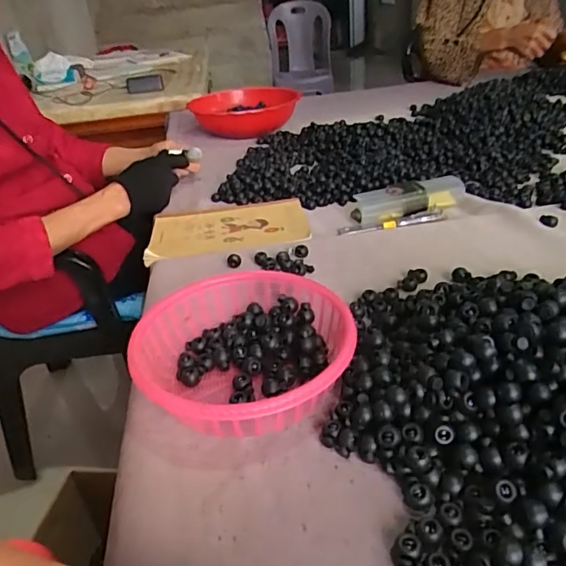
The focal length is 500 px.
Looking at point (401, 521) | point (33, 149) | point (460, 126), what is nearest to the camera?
point (401, 521)

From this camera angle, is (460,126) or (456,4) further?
(456,4)

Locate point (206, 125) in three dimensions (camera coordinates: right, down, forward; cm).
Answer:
(-16.4, -33.4, 107.1)

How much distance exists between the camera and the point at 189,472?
34.2 cm

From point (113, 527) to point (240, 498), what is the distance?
0.08m

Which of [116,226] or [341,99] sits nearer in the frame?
[116,226]

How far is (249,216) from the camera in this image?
2.345 feet

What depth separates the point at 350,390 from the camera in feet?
1.24

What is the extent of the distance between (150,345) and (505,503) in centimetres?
27.9

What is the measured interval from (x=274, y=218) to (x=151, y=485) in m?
0.44

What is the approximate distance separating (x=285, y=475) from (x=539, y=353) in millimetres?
188

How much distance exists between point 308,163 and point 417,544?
0.74m

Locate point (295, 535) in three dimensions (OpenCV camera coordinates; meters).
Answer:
(0.008, 0.150, 0.299)

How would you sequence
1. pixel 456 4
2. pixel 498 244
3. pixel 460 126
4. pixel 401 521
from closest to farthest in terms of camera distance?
1. pixel 401 521
2. pixel 498 244
3. pixel 460 126
4. pixel 456 4

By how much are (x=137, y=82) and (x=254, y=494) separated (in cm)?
192.5

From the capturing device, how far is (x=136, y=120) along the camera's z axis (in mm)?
1817

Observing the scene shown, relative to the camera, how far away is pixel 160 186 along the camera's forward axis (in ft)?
2.78

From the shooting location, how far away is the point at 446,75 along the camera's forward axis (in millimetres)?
1441

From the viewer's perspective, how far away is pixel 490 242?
0.57m

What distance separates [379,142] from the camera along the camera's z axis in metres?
0.88

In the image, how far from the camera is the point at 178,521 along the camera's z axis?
0.31 metres

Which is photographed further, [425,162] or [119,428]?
[119,428]

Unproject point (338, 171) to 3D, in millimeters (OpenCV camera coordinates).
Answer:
(88, -177, 796)
